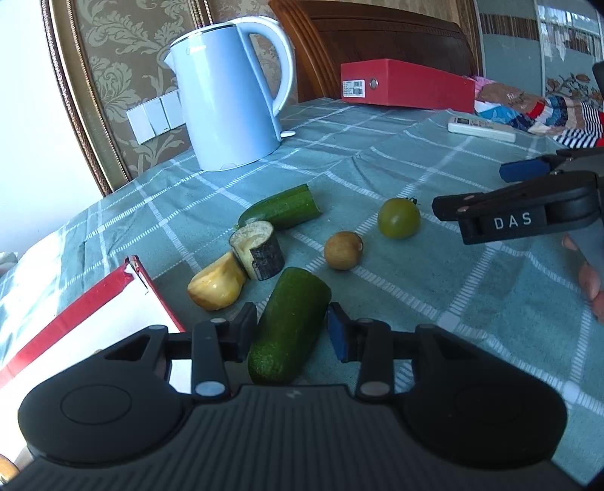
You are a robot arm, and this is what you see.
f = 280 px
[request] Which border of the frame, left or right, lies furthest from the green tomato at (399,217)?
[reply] Left
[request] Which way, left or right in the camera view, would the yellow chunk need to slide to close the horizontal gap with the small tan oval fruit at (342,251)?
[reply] Right
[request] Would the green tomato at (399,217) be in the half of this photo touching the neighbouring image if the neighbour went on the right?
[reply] Yes
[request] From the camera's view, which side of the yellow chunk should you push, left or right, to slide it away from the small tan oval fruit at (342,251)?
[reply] Right
